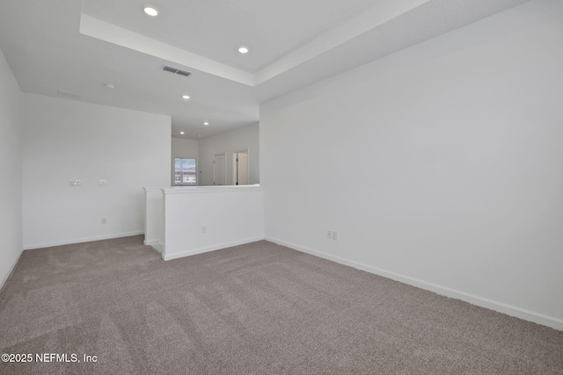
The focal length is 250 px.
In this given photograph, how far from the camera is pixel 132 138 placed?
558 cm

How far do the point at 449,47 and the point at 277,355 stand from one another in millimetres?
3261

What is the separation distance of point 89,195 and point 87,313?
11.9 feet

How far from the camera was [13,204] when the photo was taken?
3646mm

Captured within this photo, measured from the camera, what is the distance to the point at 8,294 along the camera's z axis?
2.67 meters

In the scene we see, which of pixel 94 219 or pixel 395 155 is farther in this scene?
pixel 94 219

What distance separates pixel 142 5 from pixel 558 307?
4.58 metres

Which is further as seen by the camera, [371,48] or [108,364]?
[371,48]

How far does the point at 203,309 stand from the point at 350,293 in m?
1.50

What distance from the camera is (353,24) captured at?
2.74 metres

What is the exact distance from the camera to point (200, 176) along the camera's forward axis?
386 inches

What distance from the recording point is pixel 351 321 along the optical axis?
7.15 feet

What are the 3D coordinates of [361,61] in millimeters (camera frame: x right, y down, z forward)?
(1018, -1620, 3260)

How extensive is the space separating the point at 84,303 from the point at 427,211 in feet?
12.1

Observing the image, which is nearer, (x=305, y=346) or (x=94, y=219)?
(x=305, y=346)

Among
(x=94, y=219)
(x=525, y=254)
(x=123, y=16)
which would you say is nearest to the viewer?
(x=525, y=254)

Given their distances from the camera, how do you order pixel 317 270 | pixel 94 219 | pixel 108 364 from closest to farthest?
pixel 108 364, pixel 317 270, pixel 94 219

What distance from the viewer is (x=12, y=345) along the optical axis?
6.07ft

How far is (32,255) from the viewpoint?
4113mm

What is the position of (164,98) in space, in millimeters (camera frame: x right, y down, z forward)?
(-2191, -1670, 4793)

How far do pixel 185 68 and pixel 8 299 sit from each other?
10.6 feet

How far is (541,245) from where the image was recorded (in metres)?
2.17

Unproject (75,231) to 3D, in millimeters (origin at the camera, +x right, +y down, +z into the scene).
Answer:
(-3989, 851, 4930)
